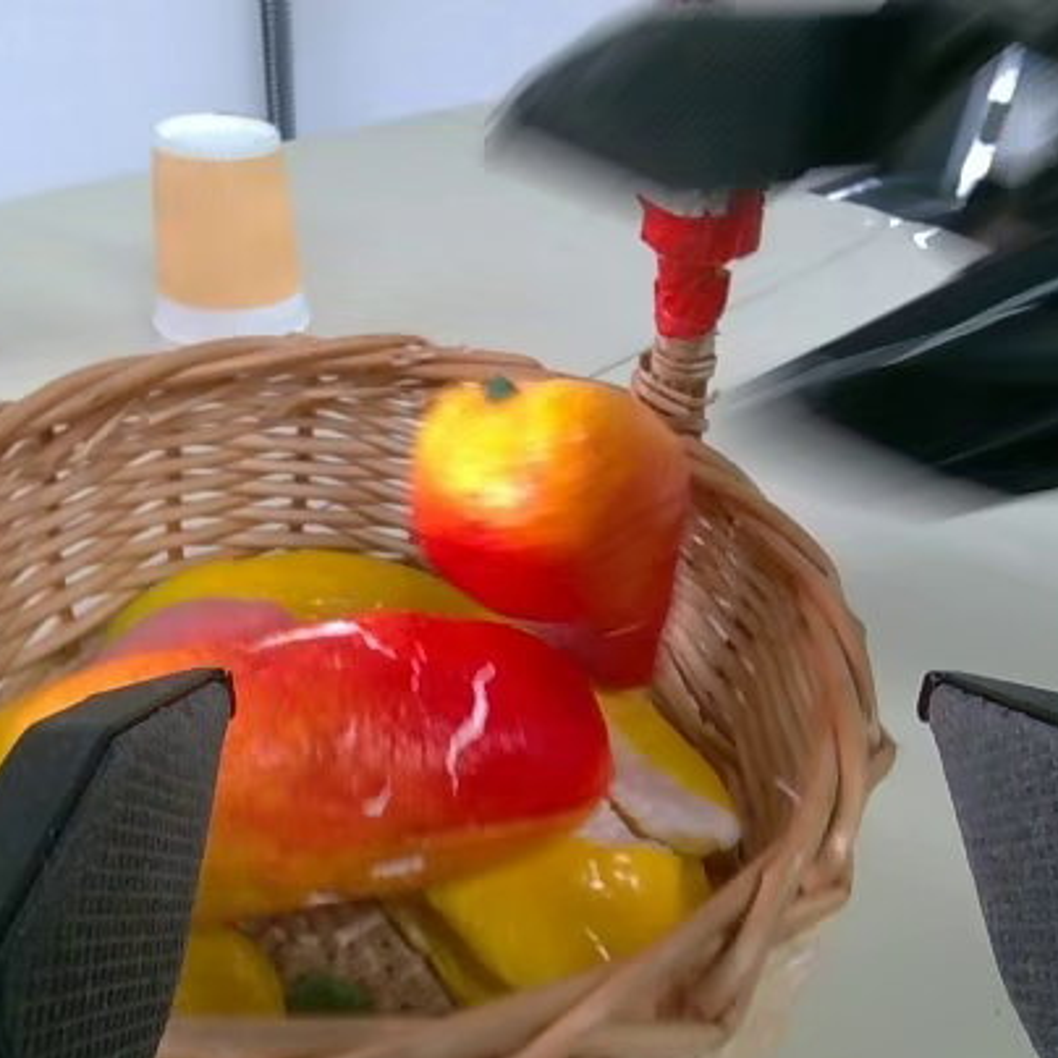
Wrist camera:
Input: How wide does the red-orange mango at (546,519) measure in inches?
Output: 2.0 inches.
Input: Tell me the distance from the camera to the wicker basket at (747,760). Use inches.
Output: 8.6 inches.
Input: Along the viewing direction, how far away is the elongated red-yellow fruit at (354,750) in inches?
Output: 6.6 inches.
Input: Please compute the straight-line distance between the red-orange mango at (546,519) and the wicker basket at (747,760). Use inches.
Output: 3.0 inches.
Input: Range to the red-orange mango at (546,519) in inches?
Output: 7.1 inches.
